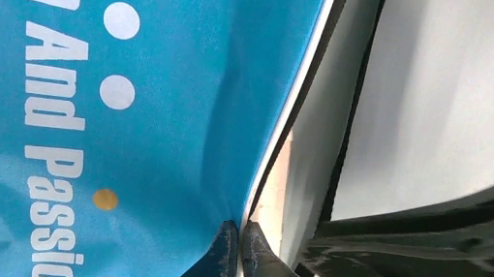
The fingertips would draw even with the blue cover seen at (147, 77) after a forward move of 4 cm.
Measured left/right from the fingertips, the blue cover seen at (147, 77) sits 3 cm left.
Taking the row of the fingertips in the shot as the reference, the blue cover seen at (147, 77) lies above it.
